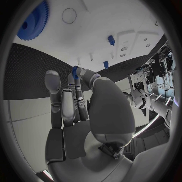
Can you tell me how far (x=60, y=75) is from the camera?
0.718ft

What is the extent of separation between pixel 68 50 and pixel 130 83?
97.7cm

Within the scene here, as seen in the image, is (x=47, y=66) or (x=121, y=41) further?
(x=47, y=66)

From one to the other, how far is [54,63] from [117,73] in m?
0.515

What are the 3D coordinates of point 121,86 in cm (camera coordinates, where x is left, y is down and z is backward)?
(-84.3, -10.7, -122.2)

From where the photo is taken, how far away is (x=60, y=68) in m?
0.177

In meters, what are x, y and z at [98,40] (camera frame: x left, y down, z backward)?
(-0.024, -0.105, -0.107)

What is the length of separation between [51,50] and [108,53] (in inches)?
7.16

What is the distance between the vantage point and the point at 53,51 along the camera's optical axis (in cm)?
9.3

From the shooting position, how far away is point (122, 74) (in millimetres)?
559

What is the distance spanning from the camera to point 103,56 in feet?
0.572

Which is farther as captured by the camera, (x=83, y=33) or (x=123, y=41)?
(x=123, y=41)

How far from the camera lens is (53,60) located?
4.83 inches

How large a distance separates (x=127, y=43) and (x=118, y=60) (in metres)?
0.117

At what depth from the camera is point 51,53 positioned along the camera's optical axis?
98 millimetres

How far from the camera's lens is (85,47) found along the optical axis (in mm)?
121

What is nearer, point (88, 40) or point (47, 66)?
point (88, 40)

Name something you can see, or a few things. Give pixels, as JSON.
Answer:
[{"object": "small blue gear", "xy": [74, 71]}]
